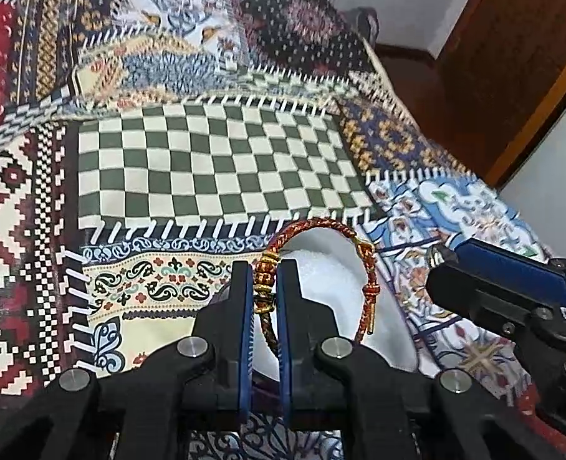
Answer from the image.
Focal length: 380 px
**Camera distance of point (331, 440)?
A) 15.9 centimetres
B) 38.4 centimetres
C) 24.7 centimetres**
A

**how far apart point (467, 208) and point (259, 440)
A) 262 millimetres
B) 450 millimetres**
A

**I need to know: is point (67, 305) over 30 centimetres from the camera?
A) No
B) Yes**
A

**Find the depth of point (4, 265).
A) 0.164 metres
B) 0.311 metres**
A

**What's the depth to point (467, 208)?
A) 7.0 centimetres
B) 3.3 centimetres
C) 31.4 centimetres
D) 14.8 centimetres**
C

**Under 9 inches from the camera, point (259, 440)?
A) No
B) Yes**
B

